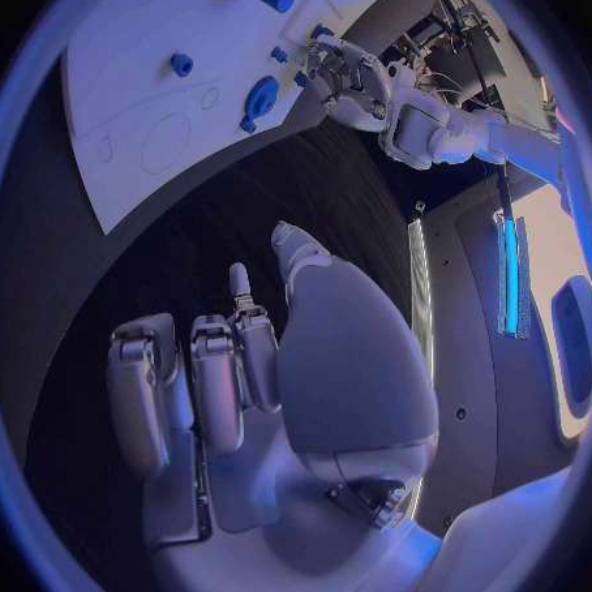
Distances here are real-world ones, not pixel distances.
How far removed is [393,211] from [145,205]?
2.686 metres

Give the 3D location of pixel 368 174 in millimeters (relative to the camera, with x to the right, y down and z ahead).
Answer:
(881, -1181, 1840)

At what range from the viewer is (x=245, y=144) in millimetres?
314

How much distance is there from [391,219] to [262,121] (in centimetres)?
223.0

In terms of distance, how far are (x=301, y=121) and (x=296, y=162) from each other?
519 mm

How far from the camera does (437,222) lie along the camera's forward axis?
2.104 metres

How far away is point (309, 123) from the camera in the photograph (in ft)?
1.736

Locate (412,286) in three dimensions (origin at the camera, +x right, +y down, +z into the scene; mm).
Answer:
(1477, -102, 1947)

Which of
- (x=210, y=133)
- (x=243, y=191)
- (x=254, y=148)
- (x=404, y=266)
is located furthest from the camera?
(x=404, y=266)

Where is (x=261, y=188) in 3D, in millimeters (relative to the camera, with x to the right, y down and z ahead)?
(-151, -383, 717)

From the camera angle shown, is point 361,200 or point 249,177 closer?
point 249,177

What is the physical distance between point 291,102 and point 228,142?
0.560ft

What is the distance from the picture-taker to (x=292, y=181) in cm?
87.8

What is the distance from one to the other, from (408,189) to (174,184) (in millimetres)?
3139

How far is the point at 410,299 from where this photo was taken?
1.811m

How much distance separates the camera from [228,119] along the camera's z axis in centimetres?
19.2

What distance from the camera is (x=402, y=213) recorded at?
2.543 metres

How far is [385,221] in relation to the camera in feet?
5.920

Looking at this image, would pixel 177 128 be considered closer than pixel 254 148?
Yes

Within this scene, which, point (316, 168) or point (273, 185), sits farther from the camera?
point (316, 168)

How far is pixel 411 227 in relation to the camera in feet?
8.313

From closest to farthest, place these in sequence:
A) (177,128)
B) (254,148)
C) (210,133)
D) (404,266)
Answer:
(177,128)
(210,133)
(254,148)
(404,266)

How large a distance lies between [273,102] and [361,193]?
5.137ft
